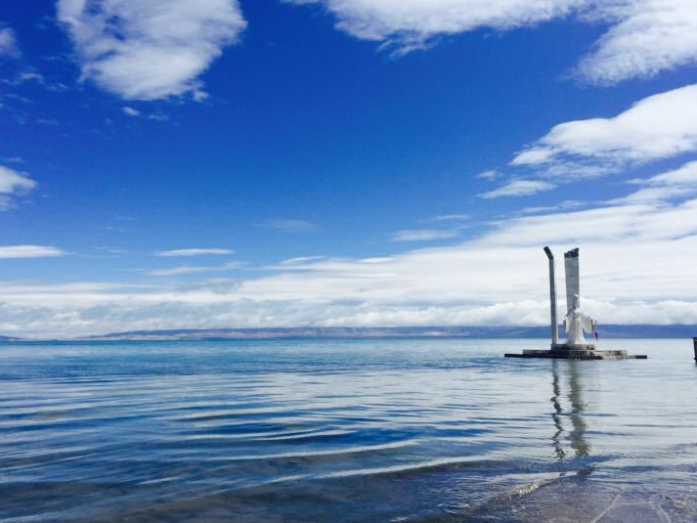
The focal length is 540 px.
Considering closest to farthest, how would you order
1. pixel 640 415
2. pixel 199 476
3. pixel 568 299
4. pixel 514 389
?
1. pixel 199 476
2. pixel 640 415
3. pixel 514 389
4. pixel 568 299

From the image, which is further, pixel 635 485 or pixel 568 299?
pixel 568 299

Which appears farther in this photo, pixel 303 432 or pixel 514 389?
pixel 514 389

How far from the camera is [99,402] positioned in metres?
25.4

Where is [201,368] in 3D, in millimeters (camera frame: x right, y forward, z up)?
(-15762, 57142, -11560)

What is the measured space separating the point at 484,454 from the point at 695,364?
201 feet

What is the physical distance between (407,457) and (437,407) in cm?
1077

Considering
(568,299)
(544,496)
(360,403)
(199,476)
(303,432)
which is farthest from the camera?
(568,299)

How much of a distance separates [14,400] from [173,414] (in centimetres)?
1173

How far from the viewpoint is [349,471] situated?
11.0 m

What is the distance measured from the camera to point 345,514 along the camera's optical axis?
808 cm

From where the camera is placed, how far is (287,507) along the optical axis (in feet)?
27.8

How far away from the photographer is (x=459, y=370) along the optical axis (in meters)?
50.3

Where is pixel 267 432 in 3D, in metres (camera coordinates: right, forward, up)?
(-2.46, 16.11, -5.21)

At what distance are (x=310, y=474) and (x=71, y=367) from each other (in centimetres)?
5891

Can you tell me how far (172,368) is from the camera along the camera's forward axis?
57.1 m

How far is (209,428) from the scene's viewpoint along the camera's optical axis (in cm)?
1688

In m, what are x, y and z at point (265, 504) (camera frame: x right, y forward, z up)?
(-1.36, 8.66, -3.99)

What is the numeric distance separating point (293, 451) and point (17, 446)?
761cm

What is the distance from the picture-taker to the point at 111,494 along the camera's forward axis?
9.32 m

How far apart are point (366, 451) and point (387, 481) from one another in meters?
3.04

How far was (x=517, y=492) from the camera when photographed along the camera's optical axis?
9110 mm

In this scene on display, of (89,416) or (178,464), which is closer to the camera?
(178,464)
